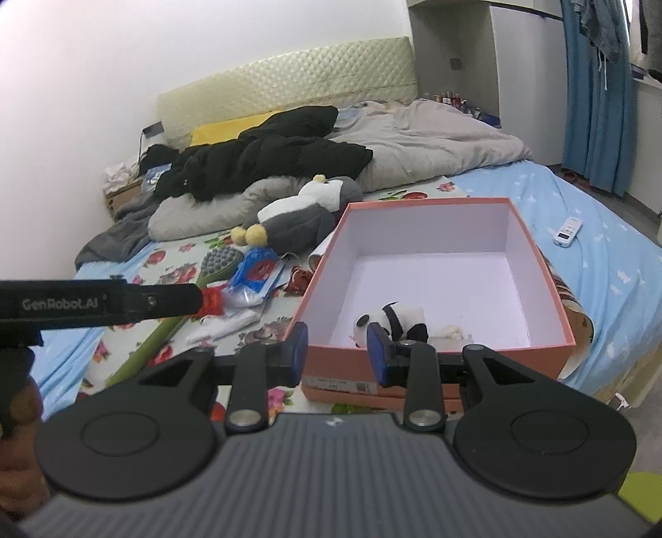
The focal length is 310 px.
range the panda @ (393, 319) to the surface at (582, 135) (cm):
241.9
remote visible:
true
